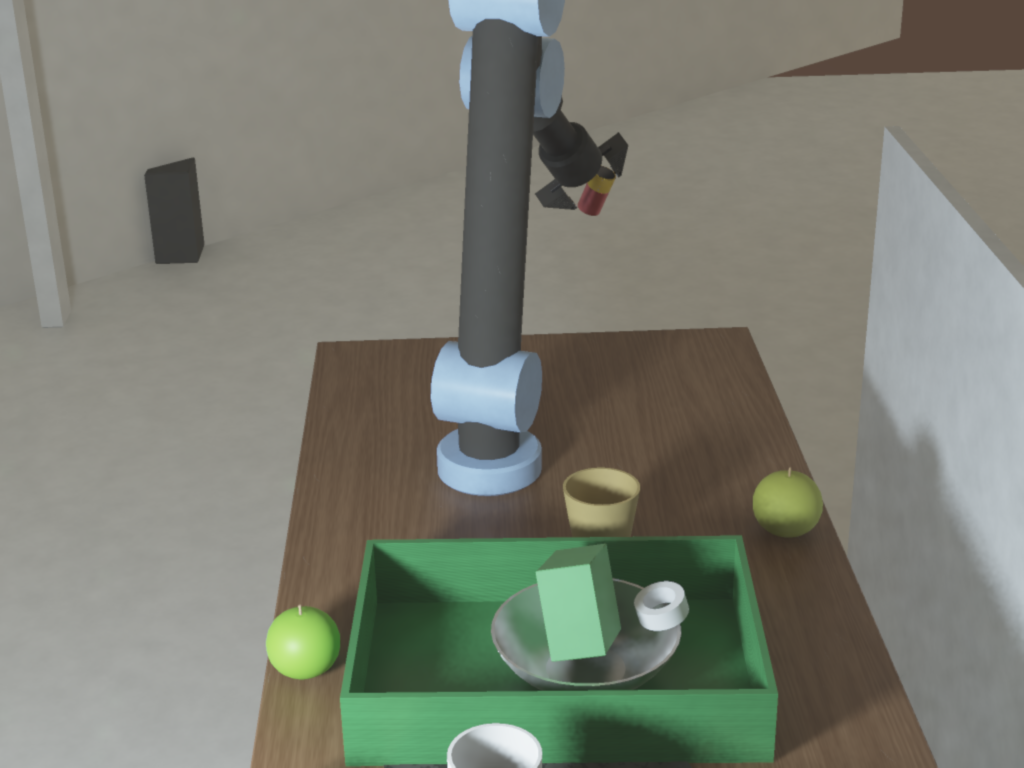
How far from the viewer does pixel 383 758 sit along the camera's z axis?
1413 mm

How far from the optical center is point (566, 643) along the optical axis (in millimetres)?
1475

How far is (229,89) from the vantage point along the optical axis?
4.248 meters

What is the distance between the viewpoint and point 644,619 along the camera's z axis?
1512 mm

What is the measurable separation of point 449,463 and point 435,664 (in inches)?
13.72

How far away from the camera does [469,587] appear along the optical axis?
1.634m

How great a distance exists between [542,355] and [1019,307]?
71.8cm

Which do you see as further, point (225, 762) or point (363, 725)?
point (225, 762)

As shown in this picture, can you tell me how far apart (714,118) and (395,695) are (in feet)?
13.714

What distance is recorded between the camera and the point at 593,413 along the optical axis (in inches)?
79.62

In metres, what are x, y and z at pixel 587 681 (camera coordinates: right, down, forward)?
(0.072, 0.282, 1.511)

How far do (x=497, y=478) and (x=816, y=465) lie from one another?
4.933 feet

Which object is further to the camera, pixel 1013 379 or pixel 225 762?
pixel 225 762

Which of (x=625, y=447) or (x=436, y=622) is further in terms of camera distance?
(x=625, y=447)

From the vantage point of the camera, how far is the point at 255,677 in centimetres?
259.6

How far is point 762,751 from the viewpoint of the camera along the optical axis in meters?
1.406

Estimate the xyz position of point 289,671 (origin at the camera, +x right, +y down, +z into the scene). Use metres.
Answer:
(-0.211, 0.272, 1.508)

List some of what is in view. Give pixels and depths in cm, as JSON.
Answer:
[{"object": "box", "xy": [578, 602], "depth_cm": 146.9}, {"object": "cup", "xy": [601, 502], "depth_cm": 174.2}]
